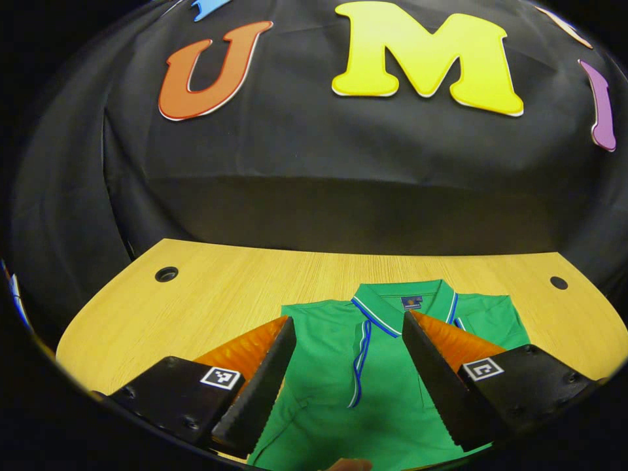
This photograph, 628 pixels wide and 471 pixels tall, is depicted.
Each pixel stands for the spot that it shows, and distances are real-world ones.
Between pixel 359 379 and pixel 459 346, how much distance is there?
0.19 m

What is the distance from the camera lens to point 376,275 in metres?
0.39

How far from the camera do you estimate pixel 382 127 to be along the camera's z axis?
0.870 ft

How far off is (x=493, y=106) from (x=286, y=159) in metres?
0.38

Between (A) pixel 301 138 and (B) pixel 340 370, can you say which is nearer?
(B) pixel 340 370

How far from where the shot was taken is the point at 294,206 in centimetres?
36.9

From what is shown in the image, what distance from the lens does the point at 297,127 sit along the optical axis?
11.62 inches

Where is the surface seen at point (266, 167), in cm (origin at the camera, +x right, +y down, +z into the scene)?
(-8.4, -13.0, 33.6)

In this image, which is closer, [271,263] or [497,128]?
[497,128]

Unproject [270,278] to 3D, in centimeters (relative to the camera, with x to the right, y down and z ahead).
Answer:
(-8.8, 9.5, 40.3)

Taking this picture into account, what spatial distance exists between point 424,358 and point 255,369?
0.280 feet

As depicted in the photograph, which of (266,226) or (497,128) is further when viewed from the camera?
(266,226)

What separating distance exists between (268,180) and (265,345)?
12.16 inches

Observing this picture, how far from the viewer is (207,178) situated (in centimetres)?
36.7

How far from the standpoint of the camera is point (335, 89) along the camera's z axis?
25.2 cm

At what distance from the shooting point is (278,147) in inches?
12.46

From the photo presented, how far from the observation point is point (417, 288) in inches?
13.00

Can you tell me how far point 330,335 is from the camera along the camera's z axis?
269mm

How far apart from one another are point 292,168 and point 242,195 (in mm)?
115

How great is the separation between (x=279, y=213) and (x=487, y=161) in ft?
1.28

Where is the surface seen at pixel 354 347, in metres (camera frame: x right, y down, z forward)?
(0.049, 0.175, 0.246)
